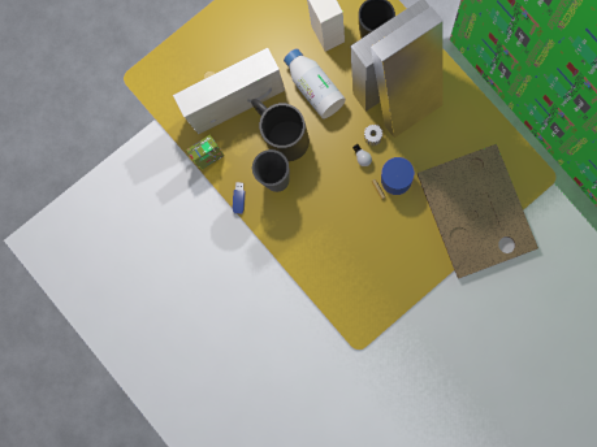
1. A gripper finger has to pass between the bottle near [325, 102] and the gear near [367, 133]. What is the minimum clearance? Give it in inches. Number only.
2
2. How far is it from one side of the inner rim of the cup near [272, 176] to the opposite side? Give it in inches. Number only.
2
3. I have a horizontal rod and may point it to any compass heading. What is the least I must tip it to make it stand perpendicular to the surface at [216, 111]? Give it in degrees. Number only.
0
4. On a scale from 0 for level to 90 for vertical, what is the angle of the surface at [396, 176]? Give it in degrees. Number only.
0
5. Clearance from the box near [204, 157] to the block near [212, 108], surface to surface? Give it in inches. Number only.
1
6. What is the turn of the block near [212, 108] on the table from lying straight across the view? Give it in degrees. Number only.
27
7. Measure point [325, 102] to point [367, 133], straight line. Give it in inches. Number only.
3
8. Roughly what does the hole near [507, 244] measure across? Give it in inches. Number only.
1
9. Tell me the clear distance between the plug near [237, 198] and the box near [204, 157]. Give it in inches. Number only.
2
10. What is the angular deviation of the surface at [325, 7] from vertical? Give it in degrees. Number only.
90
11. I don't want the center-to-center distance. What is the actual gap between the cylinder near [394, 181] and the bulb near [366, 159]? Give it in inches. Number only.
1
